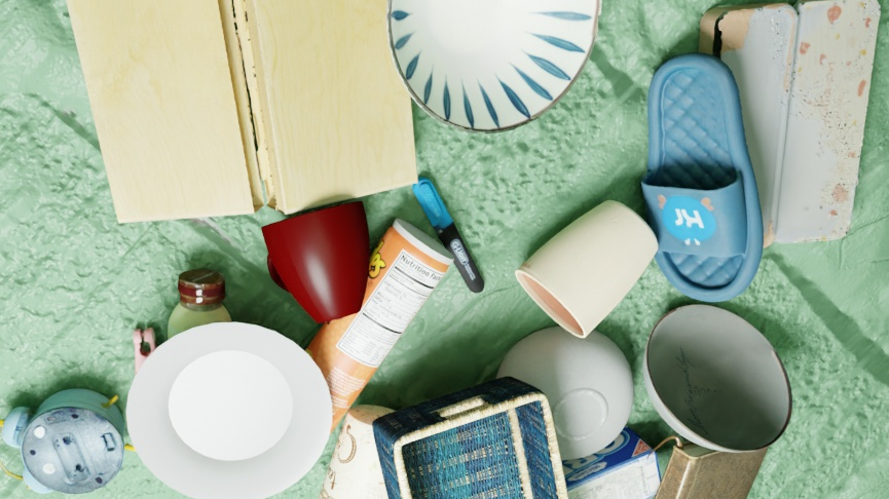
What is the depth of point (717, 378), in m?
0.860
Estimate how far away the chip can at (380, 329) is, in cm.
83.8
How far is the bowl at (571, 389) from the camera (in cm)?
89.2
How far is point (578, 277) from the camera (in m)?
0.799
